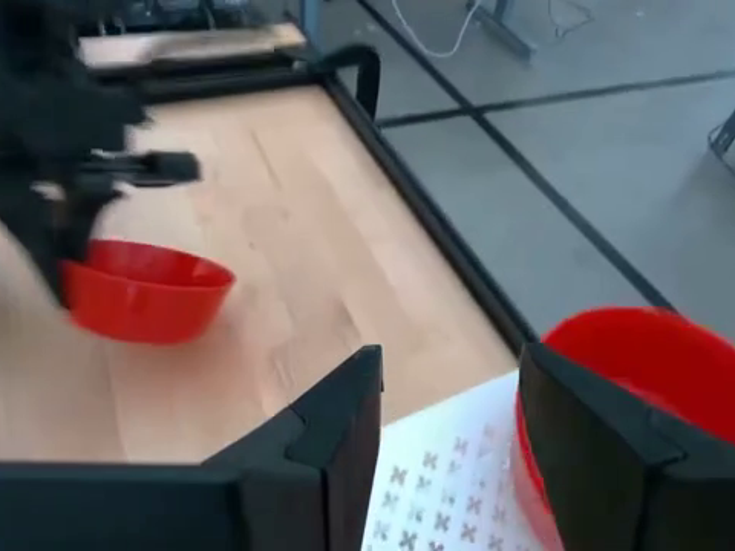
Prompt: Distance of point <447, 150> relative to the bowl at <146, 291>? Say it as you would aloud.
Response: One hundred ninety-one centimetres

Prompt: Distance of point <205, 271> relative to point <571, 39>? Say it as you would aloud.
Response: Three hundred twenty-eight centimetres

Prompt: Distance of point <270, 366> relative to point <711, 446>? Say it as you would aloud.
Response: Thirty-six centimetres

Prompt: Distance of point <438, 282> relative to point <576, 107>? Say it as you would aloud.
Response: Two hundred thirty-five centimetres

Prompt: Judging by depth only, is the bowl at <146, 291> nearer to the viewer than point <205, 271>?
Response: Yes

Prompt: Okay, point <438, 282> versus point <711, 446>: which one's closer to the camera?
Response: Point <711, 446>

